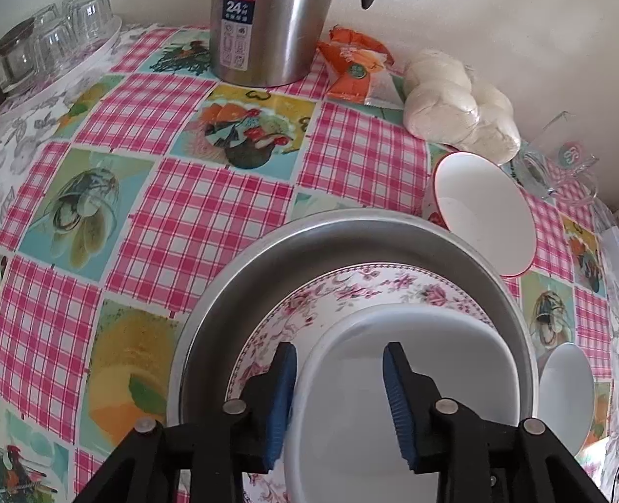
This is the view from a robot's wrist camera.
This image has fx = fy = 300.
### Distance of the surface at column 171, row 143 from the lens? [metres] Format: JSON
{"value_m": 0.242}

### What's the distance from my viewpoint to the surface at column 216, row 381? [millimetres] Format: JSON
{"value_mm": 129}

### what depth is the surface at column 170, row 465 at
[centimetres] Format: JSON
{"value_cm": 6.1}

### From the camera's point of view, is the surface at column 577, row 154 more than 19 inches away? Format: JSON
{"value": false}

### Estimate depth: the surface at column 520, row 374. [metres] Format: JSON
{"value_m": 0.159}

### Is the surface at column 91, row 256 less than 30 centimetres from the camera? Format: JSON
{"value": true}

